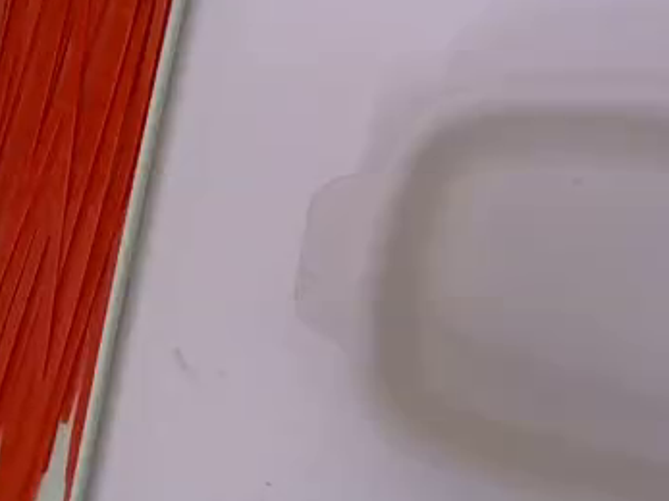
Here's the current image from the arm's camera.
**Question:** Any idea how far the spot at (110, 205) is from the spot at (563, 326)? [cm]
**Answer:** ~19.5cm

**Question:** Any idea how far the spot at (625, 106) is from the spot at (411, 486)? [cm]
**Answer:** ~16.9cm

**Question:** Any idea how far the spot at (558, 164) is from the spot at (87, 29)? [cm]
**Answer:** ~20.9cm

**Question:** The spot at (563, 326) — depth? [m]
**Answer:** ~0.293m

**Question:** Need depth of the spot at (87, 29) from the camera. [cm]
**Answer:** ~33.0cm

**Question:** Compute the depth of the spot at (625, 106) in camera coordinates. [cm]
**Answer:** ~28.6cm

